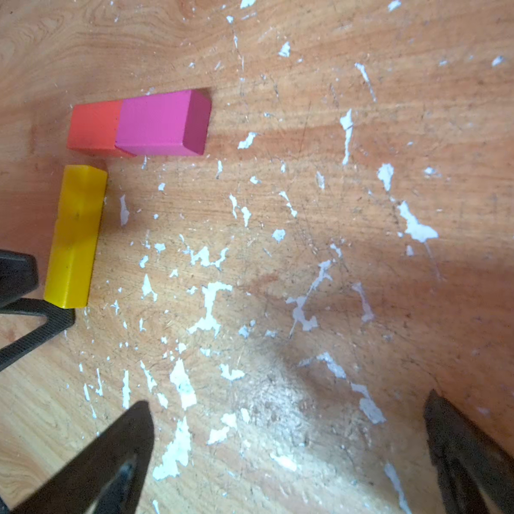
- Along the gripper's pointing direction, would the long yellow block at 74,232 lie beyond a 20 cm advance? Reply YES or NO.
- NO
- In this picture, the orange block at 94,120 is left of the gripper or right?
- left
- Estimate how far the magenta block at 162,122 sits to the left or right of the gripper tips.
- 7.2 cm left
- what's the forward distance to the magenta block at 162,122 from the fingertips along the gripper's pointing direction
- roughly 10.9 cm
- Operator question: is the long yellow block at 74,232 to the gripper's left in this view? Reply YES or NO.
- YES
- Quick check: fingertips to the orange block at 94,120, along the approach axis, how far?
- roughly 14.6 cm
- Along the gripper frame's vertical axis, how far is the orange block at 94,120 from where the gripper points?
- 7.5 cm up
